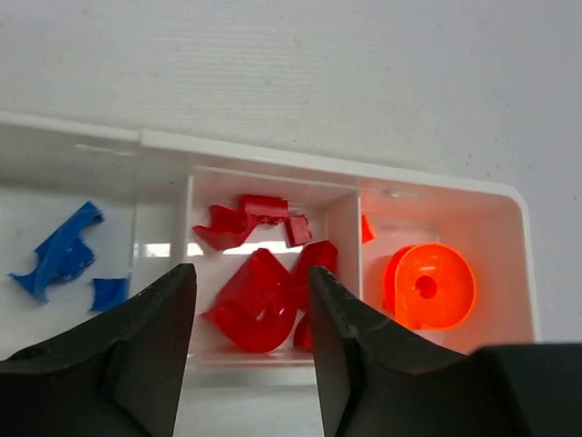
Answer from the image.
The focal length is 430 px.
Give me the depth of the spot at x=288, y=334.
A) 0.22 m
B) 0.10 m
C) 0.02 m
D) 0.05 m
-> A)
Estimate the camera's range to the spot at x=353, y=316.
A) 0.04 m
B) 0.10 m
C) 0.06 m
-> B)
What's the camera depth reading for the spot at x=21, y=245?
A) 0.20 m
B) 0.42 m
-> A)
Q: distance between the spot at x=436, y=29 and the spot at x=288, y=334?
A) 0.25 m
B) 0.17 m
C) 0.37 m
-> A)
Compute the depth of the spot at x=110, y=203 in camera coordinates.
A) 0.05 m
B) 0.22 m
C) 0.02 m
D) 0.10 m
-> B)
